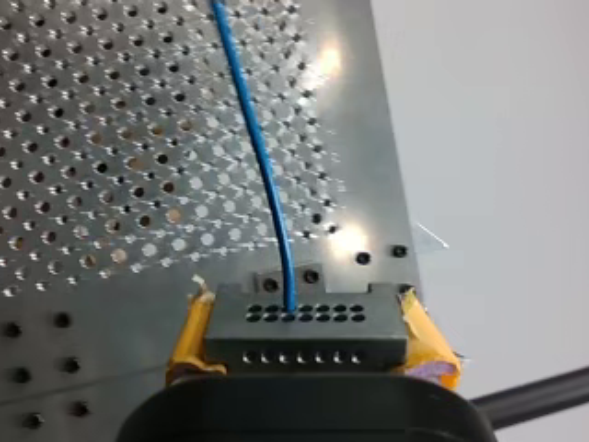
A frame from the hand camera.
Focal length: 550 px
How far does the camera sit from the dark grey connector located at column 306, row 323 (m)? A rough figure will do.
About 0.11 m from the camera.

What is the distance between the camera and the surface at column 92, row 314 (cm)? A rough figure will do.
Maybe 37 cm.

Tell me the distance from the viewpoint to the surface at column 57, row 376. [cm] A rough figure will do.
Maybe 36 cm.

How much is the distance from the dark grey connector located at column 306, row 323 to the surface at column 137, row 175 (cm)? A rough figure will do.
Straight line: 29 cm.

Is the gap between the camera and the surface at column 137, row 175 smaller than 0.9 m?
yes

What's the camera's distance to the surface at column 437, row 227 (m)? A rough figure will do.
Looks like 0.45 m.

